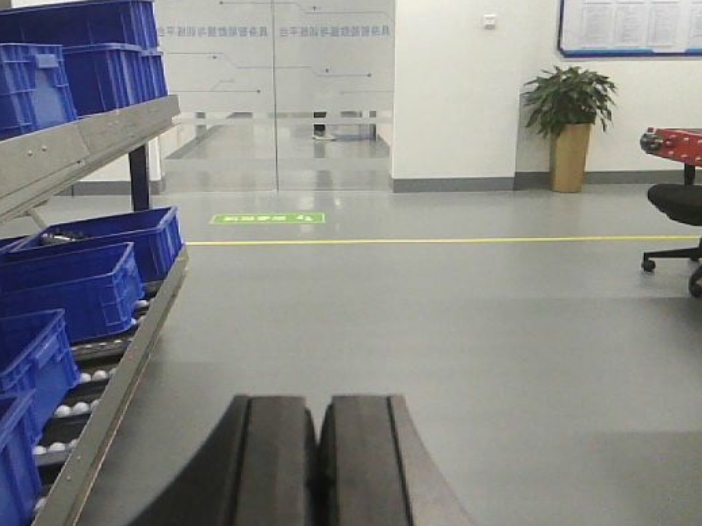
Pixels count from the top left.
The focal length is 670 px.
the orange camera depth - can't see any orange
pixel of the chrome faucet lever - not in frame
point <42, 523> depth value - 0.98 m
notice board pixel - <653, 0>
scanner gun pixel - scanner gun not visible
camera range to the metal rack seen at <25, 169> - 0.93 m
